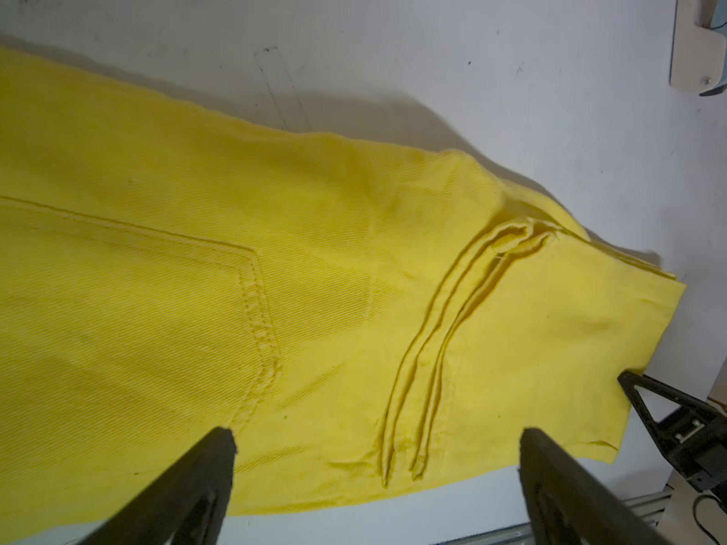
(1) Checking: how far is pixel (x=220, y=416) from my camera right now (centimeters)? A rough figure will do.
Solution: 16
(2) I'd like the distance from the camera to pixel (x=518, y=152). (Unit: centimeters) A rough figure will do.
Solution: 22
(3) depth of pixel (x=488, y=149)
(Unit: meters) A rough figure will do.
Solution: 0.21
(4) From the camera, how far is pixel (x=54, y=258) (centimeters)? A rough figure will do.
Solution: 13
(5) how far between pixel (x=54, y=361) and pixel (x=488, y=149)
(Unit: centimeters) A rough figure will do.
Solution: 26
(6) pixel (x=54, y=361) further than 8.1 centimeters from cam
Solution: Yes
